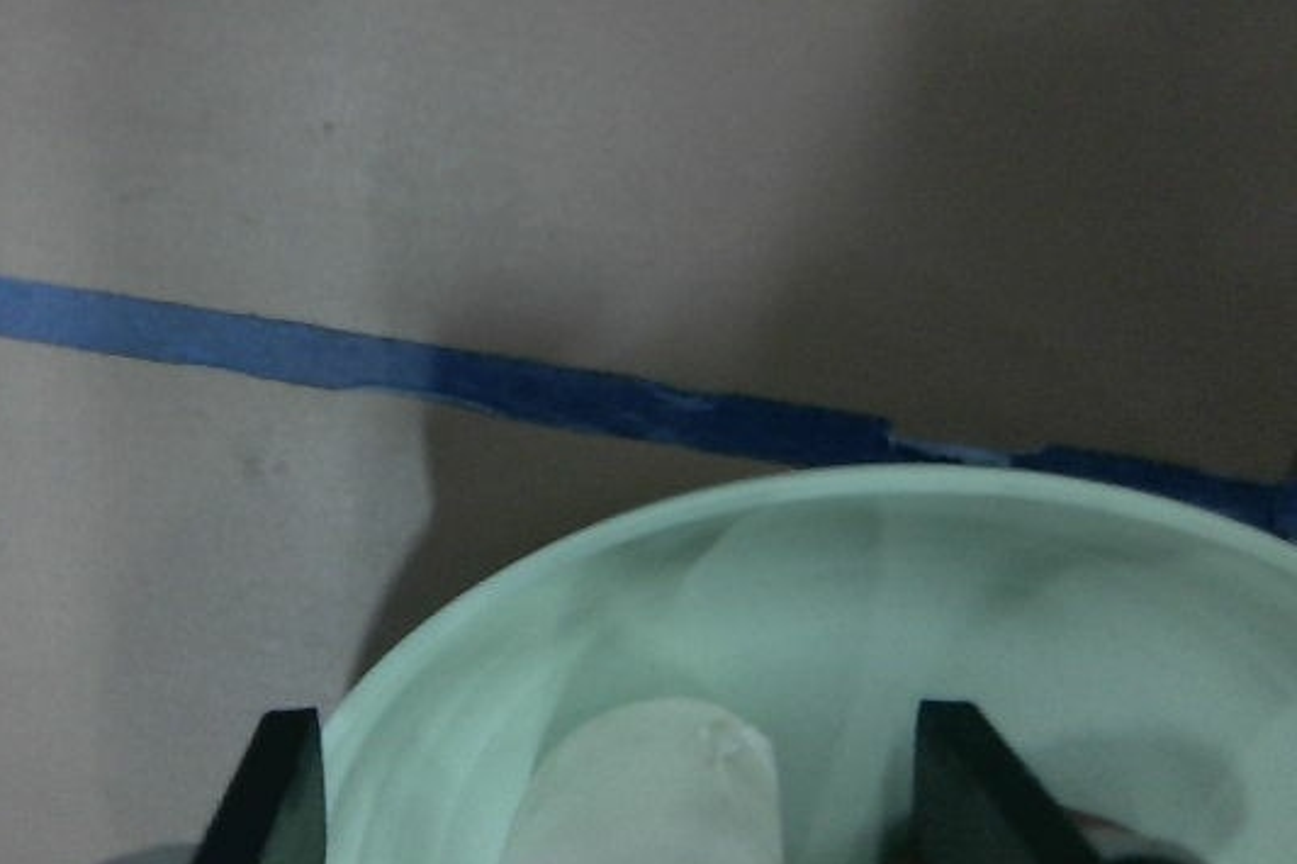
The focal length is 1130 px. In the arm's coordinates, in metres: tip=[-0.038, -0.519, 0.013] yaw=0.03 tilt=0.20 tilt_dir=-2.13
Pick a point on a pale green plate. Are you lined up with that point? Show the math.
Pale green plate: pixel (1120, 624)
Going straight down, the gripper lands at: (616, 682)
Offset right in the picture ≈ 0.073 m
Offset up in the picture ≈ 0.014 m
Picture right, in the arm's axes = (cos(yaw), sin(yaw)) = (cos(0.03), sin(0.03)) = (1.000, 0.030)
Picture up, in the arm's axes = (-sin(yaw), cos(yaw)) = (-0.030, 1.000)
Move = offset right × picture right + offset up × picture up = 0.073 × (1.000, 0.030) + 0.014 × (-0.030, 1.000) = (0.073, 0.016) m
Target = tip + move = (-0.038, -0.519) + (0.073, 0.016) = (0.035, -0.503) m
Distance to move = √(0.073² + 0.016²) = 0.075 m
Lined up (within 0.02 m)? 0.075 ≥ 0.02, so no
